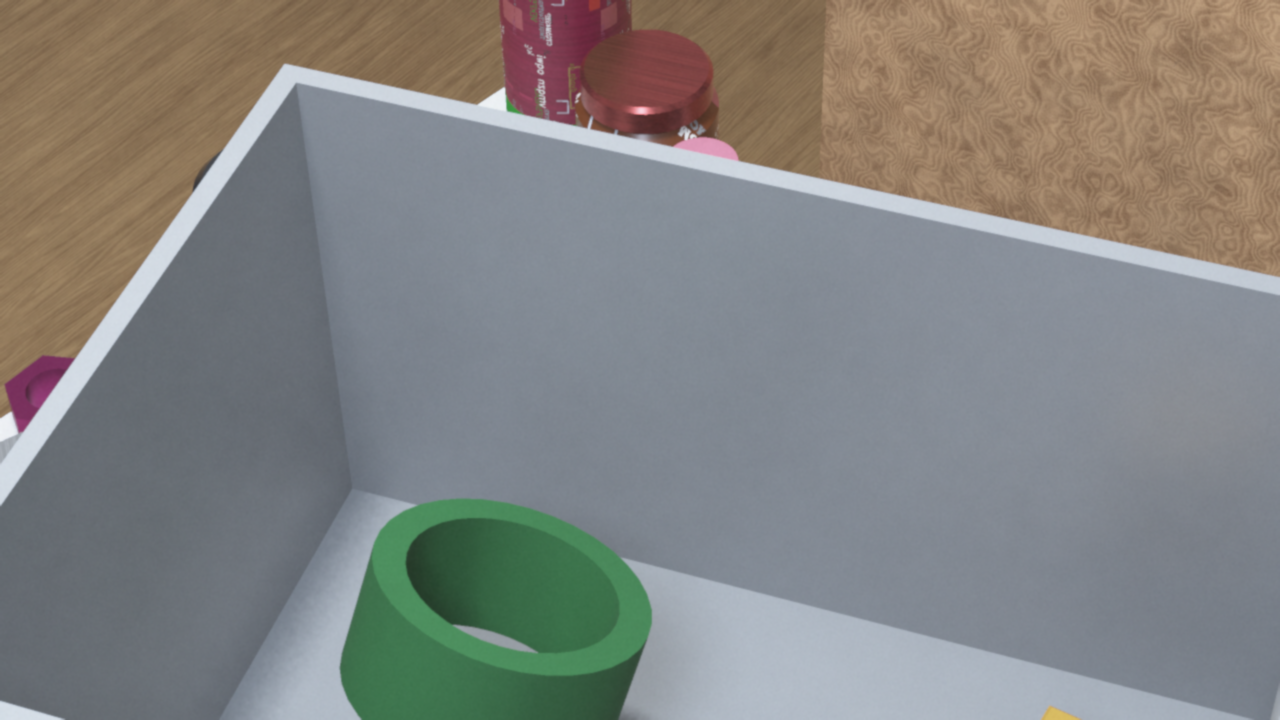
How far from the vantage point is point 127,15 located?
8.632 ft

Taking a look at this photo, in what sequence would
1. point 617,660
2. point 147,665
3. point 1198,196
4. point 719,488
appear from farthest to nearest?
point 1198,196 > point 719,488 > point 147,665 > point 617,660

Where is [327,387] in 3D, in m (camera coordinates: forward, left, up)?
(1.053, 0.124, -0.011)

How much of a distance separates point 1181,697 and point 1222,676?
0.89 inches

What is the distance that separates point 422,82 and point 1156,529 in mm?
1669

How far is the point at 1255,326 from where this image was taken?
0.879 m

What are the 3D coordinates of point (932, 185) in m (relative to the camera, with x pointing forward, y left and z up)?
(1.540, -0.170, 0.102)

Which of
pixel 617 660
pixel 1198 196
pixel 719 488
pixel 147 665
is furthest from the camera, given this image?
pixel 1198 196

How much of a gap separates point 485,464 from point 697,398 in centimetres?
11.3

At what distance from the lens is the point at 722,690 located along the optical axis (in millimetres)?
1028

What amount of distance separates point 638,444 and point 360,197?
5.72 inches

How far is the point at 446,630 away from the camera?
34.33 inches

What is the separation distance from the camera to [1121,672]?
40.20 inches

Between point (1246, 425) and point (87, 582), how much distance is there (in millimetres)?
397

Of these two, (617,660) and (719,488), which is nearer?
(617,660)

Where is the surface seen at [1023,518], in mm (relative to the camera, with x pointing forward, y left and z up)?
(981, -142, -59)

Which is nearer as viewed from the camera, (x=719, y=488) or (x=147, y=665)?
(x=147, y=665)

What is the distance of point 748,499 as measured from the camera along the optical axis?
102.6 centimetres

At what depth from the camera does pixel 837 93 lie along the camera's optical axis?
5.065ft

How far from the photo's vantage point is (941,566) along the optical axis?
3.328 feet

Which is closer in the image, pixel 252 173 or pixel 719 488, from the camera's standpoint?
pixel 252 173

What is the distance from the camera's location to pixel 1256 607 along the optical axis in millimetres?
971

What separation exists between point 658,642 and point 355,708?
179 millimetres
